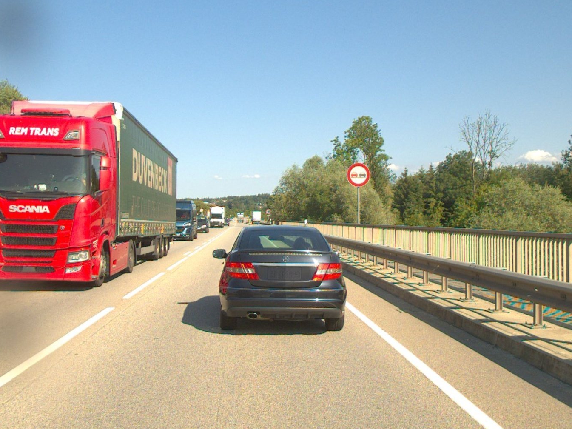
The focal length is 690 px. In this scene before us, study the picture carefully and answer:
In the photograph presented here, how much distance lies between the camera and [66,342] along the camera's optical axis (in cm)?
821

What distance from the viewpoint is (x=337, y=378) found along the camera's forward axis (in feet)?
21.5

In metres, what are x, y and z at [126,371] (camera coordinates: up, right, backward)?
(-1.49, -1.58, -6.75)

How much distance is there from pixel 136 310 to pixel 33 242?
12.9 feet

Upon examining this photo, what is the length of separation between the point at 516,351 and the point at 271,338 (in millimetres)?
2882

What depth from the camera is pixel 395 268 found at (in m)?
17.5

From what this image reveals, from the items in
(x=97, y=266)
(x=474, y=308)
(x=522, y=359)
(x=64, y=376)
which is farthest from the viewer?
(x=97, y=266)

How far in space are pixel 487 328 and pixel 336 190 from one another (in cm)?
7086

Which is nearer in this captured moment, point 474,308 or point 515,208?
point 474,308

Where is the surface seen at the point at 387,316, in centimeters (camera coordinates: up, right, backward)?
(-151, 157, -1073)

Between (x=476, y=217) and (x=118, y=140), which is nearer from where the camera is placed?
(x=118, y=140)

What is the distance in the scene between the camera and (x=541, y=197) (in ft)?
158

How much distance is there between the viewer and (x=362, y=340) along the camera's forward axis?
336 inches

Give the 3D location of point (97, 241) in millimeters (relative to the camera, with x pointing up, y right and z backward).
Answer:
(-538, -3961, -14288)

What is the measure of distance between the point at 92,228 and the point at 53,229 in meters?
0.80

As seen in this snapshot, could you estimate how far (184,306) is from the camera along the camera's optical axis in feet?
38.2

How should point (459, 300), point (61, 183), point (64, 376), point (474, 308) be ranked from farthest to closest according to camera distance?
1. point (61, 183)
2. point (459, 300)
3. point (474, 308)
4. point (64, 376)

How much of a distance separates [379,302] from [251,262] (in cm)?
501

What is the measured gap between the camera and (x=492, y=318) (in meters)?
9.30

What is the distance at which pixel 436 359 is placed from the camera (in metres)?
7.51

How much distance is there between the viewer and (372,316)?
423 inches

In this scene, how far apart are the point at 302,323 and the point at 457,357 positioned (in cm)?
181

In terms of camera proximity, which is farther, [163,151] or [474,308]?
[163,151]
